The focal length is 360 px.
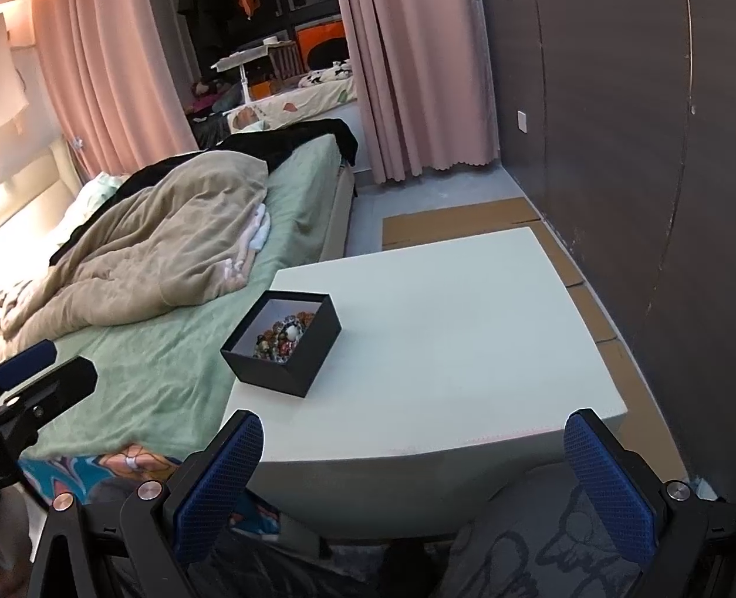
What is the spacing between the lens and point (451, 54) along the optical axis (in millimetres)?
1429

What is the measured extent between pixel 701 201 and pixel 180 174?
46.87 inches

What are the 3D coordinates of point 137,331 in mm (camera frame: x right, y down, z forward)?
(-454, 59, 600)

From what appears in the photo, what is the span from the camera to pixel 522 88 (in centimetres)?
120.4

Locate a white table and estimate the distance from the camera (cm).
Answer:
[453,329], 42.0 cm

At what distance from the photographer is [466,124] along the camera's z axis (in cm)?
165.5

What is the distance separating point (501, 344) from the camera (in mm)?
379

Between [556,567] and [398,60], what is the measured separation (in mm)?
1858

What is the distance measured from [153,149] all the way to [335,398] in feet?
7.211

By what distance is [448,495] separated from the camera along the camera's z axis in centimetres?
37.3

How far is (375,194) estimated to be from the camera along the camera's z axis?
1896mm

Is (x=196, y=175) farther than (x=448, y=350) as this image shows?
Yes

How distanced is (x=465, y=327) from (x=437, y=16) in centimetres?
165.9

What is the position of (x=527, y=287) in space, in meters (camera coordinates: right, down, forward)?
(0.206, -0.016, 0.438)

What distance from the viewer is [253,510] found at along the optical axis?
0.424 meters

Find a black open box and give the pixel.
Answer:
(283,361)

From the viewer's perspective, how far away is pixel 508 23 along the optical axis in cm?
110.5

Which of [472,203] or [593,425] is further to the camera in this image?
[472,203]

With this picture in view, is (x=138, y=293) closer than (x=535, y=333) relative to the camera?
No
